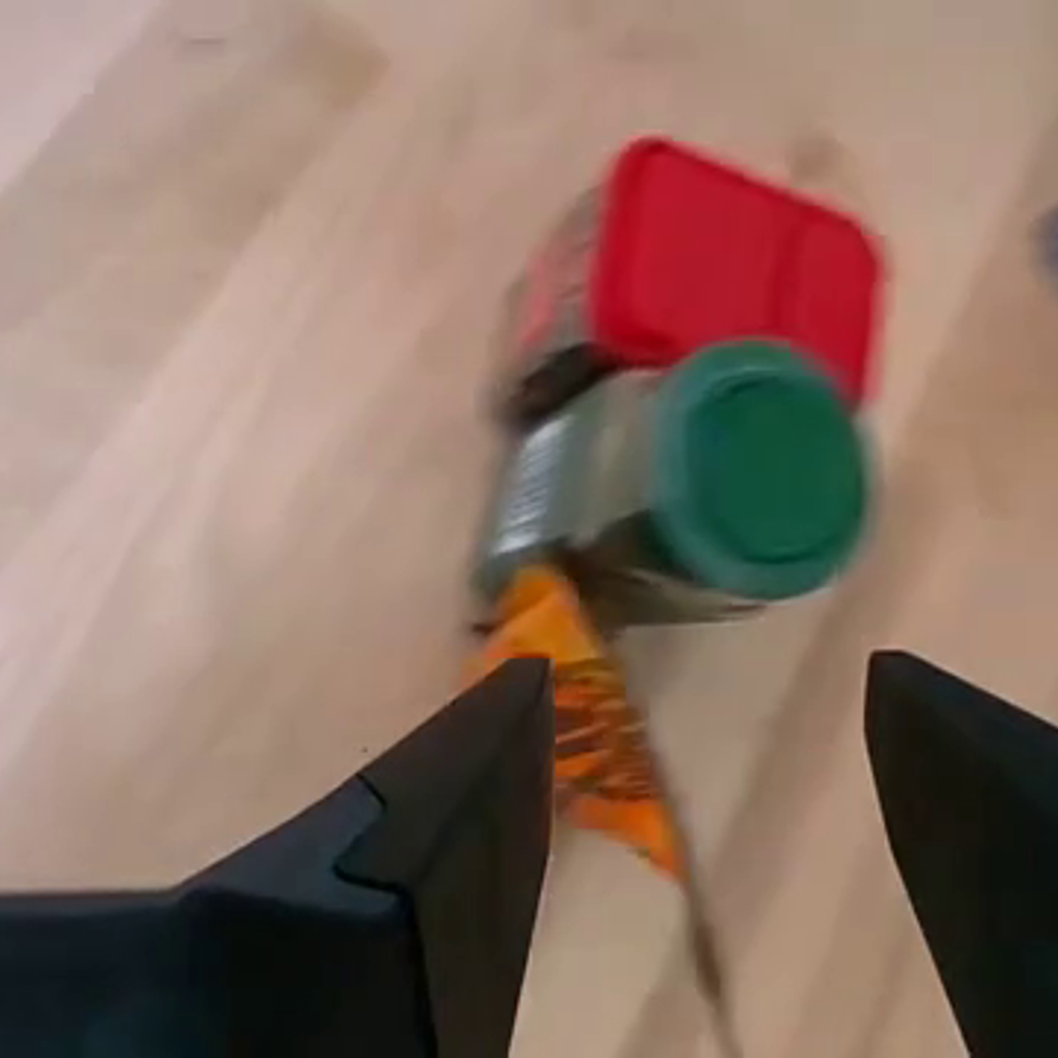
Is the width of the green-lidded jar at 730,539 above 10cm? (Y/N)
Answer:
N
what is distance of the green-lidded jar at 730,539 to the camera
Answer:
Roughly 0.153m.
